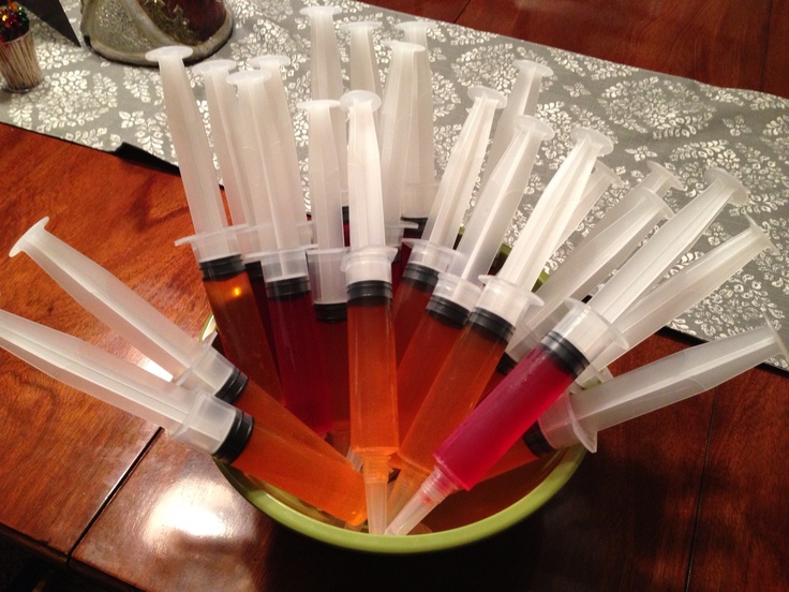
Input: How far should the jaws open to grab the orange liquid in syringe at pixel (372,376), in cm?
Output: About 2.4 centimetres.
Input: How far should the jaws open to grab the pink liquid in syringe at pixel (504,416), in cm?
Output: About 2.6 centimetres.
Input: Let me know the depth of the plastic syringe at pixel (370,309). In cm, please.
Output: About 49.5 centimetres.
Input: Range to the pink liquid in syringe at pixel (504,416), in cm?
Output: About 46.8 centimetres.
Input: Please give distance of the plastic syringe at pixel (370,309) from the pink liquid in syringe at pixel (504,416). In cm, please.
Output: About 9.0 centimetres.
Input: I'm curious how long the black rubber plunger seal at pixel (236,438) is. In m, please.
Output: About 0.027 metres.
